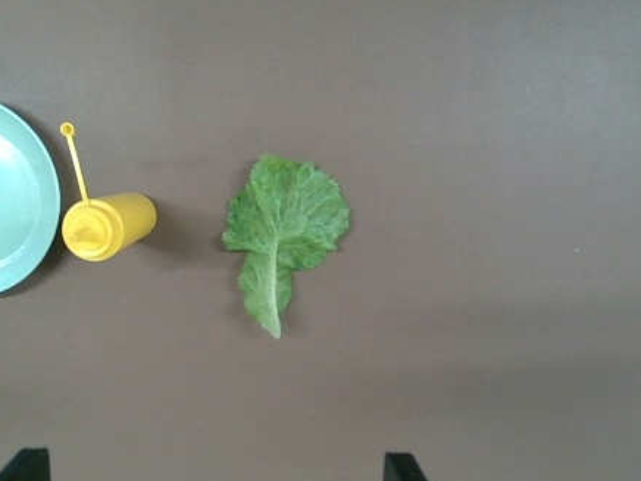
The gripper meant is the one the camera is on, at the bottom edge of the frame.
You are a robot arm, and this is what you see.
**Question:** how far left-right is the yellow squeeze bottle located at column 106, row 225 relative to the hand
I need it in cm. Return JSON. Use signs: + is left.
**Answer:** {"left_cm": 10.0}

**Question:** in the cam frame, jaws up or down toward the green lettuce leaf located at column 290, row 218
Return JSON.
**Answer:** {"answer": "up"}

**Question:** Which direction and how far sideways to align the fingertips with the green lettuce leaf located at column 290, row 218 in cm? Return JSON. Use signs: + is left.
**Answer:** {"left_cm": -4.5}

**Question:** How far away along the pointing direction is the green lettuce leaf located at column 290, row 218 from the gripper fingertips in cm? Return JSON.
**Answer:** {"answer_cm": 39.7}

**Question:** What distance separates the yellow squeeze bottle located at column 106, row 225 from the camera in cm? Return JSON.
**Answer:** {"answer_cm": 42.3}

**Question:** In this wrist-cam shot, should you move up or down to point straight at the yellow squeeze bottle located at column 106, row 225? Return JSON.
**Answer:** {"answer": "up"}

